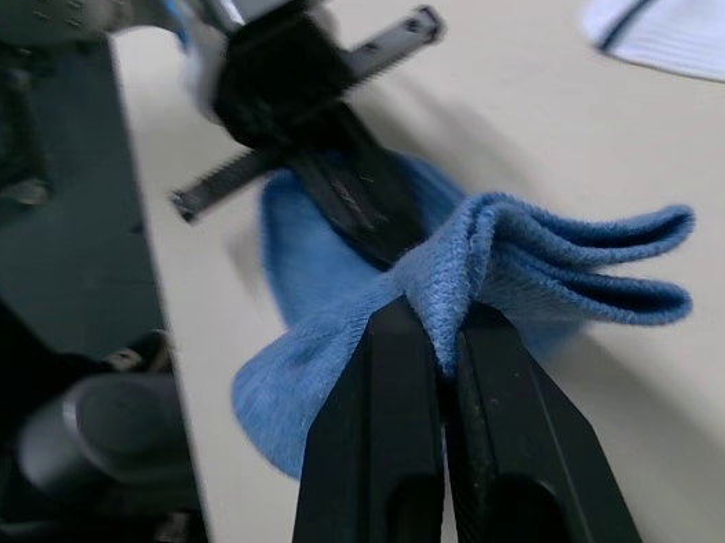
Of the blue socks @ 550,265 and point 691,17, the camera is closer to the blue socks @ 550,265.
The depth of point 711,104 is 20.1 centimetres.
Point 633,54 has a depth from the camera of 22.5 centimetres.
